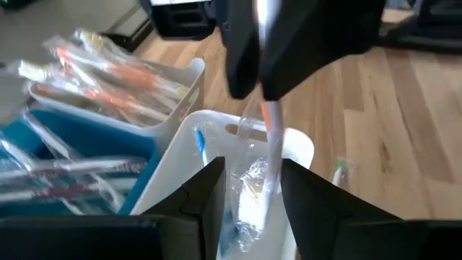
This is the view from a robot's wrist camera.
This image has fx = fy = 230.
<question>Toward the white bin at (303, 144): must the blue bin at (86, 144) shift left or right in the frame?</question>
<answer>Right.</answer>
<question>If the gripper's fingertips can travel only 14 centimeters, is the dark mass at (303, 43) out of reach?</question>
<answer>Nope.</answer>
<question>To get to the blue bin at (86, 144), does the dark mass at (303, 43) need to travel up or down in the frame?</question>
<answer>Down.</answer>
